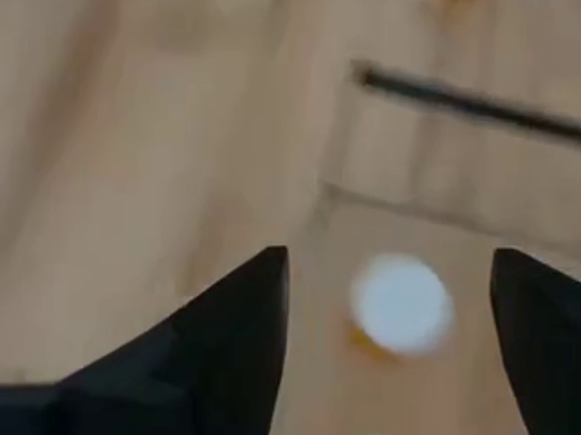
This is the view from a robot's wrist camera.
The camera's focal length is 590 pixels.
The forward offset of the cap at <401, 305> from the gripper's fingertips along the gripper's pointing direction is 15 cm.
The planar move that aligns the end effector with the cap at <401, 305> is 2 cm right and 10 cm down.
